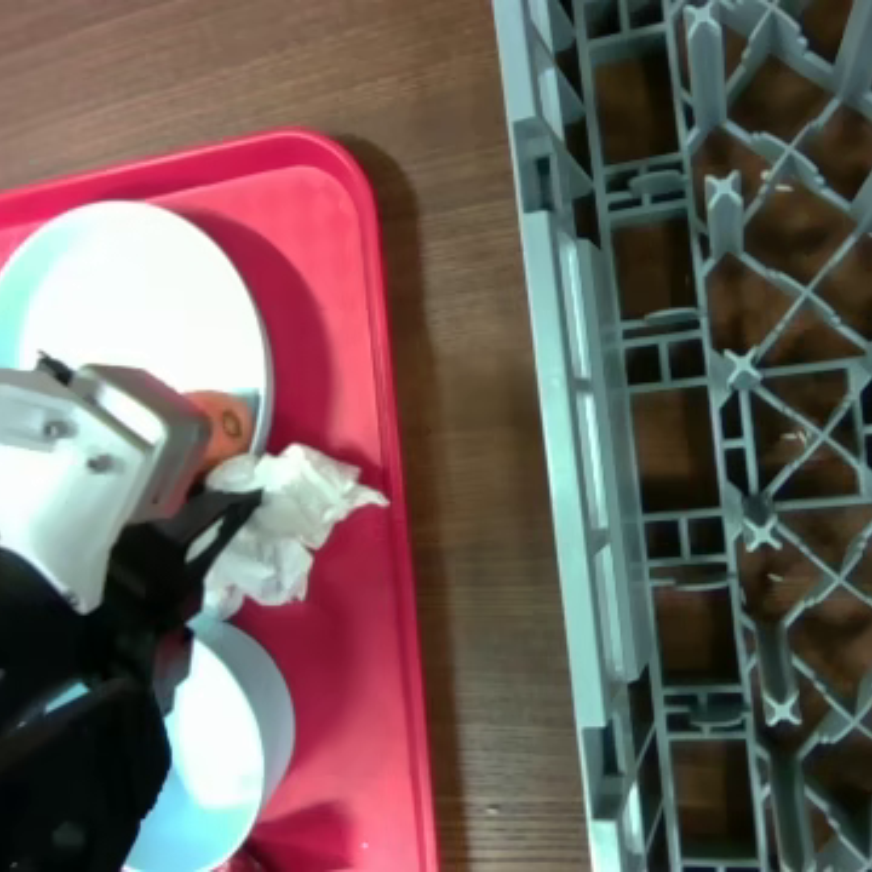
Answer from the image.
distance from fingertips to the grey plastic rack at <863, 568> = 0.253 m.
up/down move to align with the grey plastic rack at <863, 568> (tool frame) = 0.105 m down.
